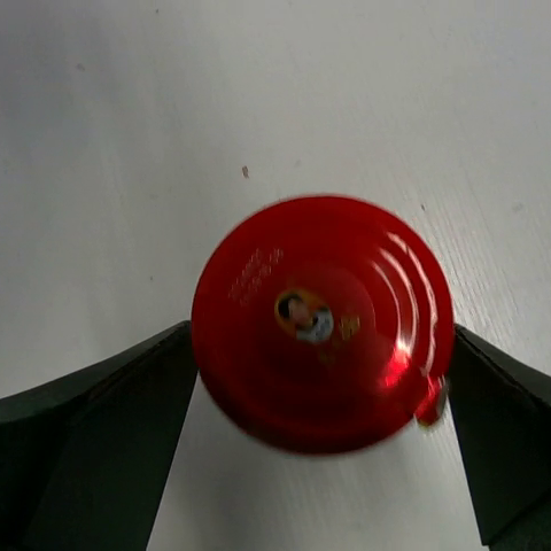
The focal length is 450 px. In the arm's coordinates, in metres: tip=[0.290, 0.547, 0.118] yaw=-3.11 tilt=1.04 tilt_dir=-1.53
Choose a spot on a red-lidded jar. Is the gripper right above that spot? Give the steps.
Red-lidded jar: at (321, 323)
Where the gripper would land: (319, 332)
Gap right in the picture ≈ 0.003 m
Gap up in the picture ≈ 0.000 m
Picture right, in the arm's axes = (cos(yaw), sin(yaw)) = (cos(-3.11), sin(-3.11)) = (-1.000, -0.032)
Picture up, in the arm's axes = (-sin(yaw), cos(yaw)) = (0.032, -1.000)
Move = gap right * picture right + gap up * picture up = 0.003 * (-1.000, -0.032) + 0.000 * (0.032, -1.000) = (-0.003, 0.000) m
Goal = tip + move = (0.290, 0.547) + (-0.003, 0.000) = (0.287, 0.547) m
Length of the move = sqrt((-0.003)^2 + 0.000^2) = 0.003 m
Lined up (within 0.02 m)? 0.003 < 0.02, so yes
